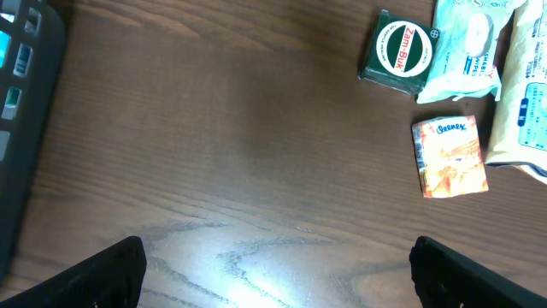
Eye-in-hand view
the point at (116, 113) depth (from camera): 28.1 cm
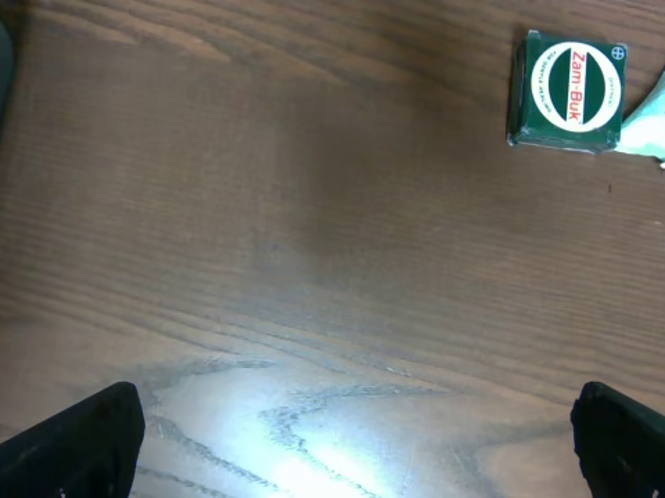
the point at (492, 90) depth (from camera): 28.6 cm
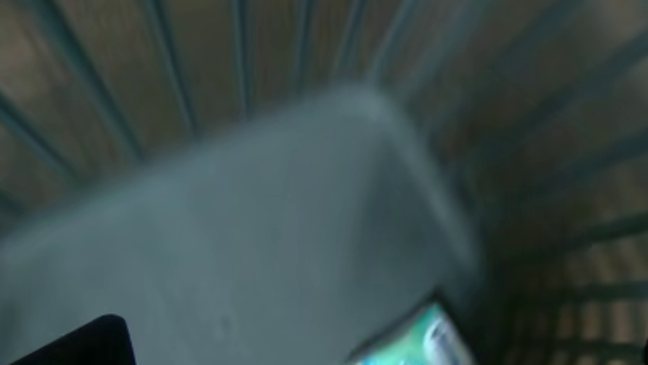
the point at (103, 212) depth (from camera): 34.9 cm
